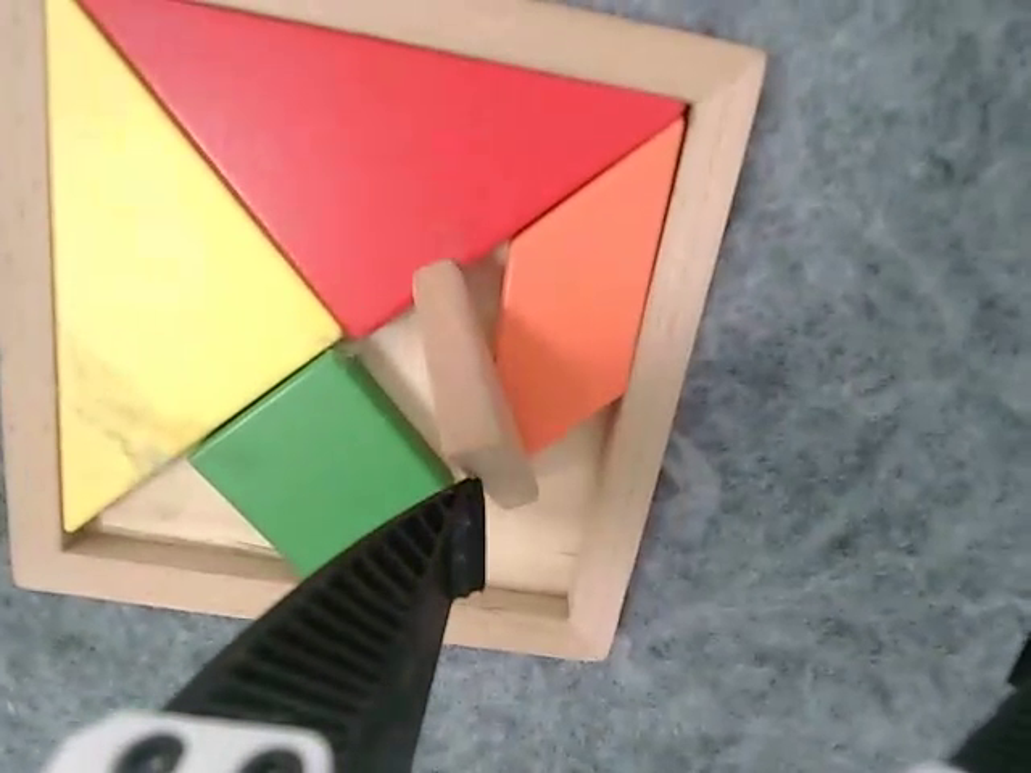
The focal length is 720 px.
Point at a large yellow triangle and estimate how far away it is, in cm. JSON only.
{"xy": [153, 274], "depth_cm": 12.4}
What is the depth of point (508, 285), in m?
0.127
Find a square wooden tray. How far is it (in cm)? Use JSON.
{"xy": [709, 242], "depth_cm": 12.6}
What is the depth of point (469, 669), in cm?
16.5
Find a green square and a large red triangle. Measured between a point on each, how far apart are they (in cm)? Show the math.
Green square: at (324, 459), depth ≈ 13.7 cm
Large red triangle: at (389, 161), depth ≈ 11.9 cm
Offset in the image plane ≈ 5.3 cm
Depth offset = 13.7 - 11.9 = 1.8 cm
Total distance = √(offset in the image plane² + depth offset²) = √(5.3² + 1.8²) = 5.6 cm
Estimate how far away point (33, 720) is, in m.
0.164
